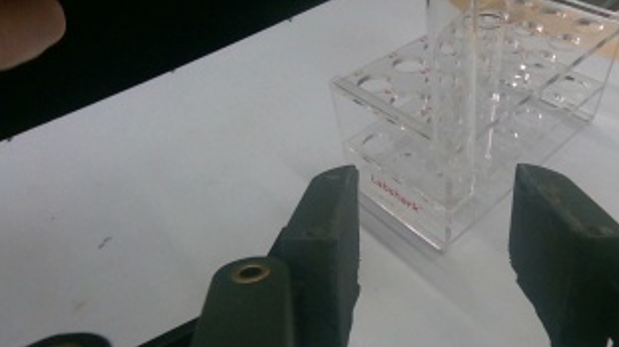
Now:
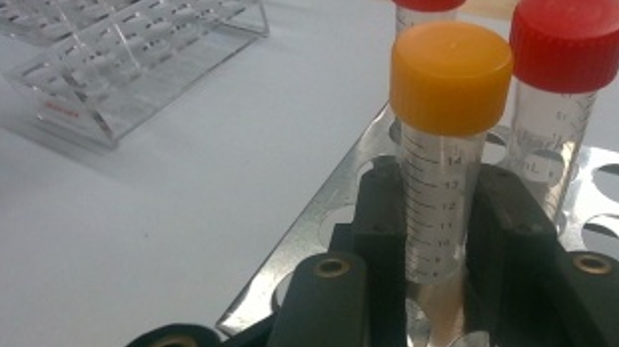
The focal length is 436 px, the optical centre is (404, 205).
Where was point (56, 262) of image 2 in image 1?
out of view
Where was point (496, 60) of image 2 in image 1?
moved
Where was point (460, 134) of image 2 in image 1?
moved
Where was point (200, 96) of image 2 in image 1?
hidden
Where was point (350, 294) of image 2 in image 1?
on the gripper
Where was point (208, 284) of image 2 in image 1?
out of view
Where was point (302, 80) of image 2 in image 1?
out of view
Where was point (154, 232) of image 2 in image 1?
out of view
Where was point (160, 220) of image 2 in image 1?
out of view
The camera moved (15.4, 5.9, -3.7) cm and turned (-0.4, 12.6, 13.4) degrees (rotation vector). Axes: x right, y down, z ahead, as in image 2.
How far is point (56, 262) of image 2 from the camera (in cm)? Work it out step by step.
Match in image 1: out of view, so can't triangulate
Estimated depth ≈ 21.1 cm
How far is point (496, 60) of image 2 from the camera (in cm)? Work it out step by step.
Match in image 1: it moved, so can't triangulate
Estimated depth ≈ 5.9 cm
